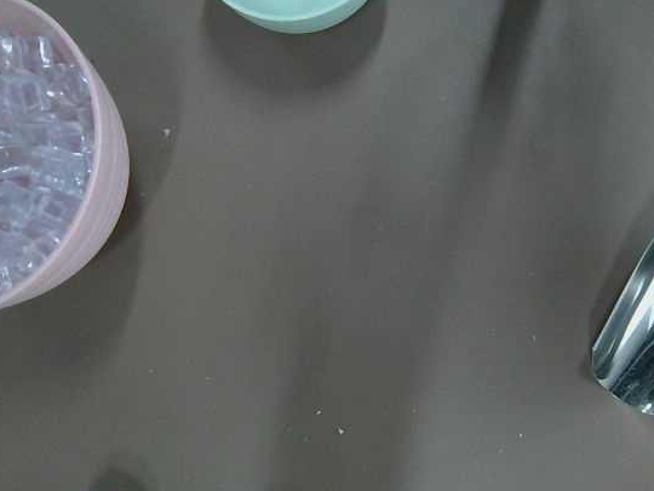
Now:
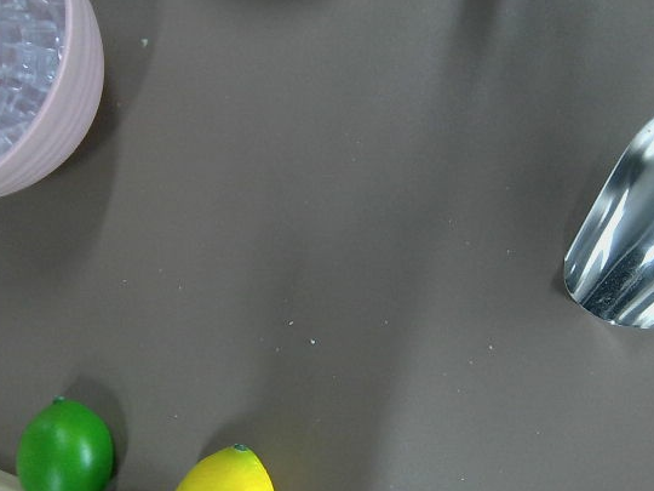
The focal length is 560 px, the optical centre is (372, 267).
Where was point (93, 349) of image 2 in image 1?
[122, 440]
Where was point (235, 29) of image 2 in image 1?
[256, 118]
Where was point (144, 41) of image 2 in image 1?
[166, 131]
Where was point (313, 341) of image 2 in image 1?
[341, 430]
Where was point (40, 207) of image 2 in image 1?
[66, 298]
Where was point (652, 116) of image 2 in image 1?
out of view
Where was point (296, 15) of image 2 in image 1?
[316, 103]
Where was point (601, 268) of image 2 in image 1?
[630, 353]
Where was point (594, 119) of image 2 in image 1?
[615, 202]
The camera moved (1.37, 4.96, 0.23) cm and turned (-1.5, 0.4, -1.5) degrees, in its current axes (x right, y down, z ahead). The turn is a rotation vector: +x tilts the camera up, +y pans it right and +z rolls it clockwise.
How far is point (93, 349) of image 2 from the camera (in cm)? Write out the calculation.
In image 1: (122, 440)
Lens distortion: small
Without the rotation = (122, 440) rotated by (1.5, -0.4, 1.5) degrees = (115, 418)
Shift in y = 418 - 349 = 69 px
Pixels from centre = 418 - 267 = 151 px
Depth = (focal length · move down - pixels from centre · move ahead) / shift = (560 · 4.96 - 151 · 0.23) / 69 = (2777.6 - 34.73) / 69 = 2742.87 / 69 = 39.8 cm
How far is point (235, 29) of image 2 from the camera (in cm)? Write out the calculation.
In image 1: (256, 118)
Lens distortion: small
Without the rotation = (256, 118) rotated by (1.5, -0.4, 1.5) degrees = (255, 99)
Shift in y = 99 - 29 = 70 px
Pixels from centre = 99 - 267 = -168 px
Depth = (focal length · move down - pixels from centre · move ahead) / shift = (560 · 4.96 - (-168) · 0.23) / 70 = (2777.6 - (-38.64)) / 70 = 2816.24 / 70 = 40.2 cm
